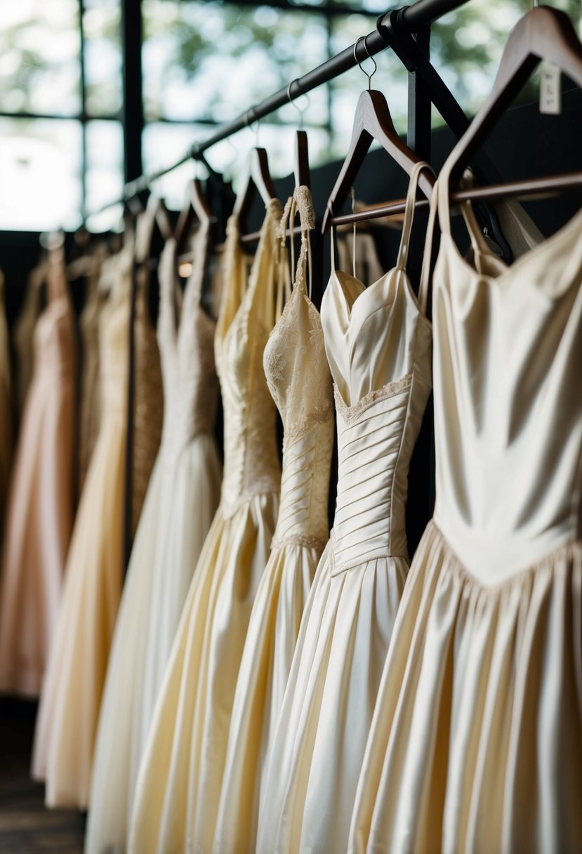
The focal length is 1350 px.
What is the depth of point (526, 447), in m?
1.612
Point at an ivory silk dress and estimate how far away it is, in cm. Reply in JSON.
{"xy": [95, 553], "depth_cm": 302.8}
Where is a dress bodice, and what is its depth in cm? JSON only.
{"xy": [376, 403], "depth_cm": 183.5}
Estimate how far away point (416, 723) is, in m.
1.671
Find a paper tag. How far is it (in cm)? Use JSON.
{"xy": [550, 90], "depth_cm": 162.0}
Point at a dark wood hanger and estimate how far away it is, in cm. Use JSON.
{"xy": [361, 143], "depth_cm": 192.7}
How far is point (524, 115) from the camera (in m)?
2.036
